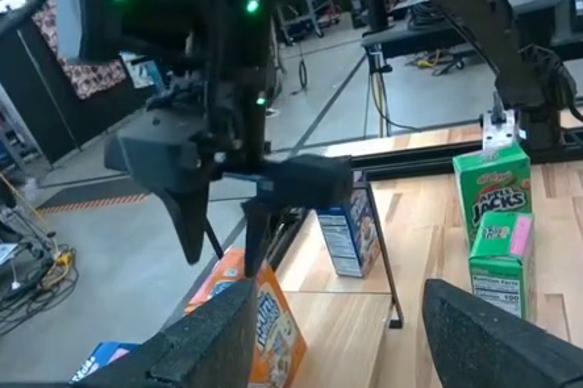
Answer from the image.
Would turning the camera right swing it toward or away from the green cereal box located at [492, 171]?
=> toward
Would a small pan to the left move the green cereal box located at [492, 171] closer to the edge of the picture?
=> yes
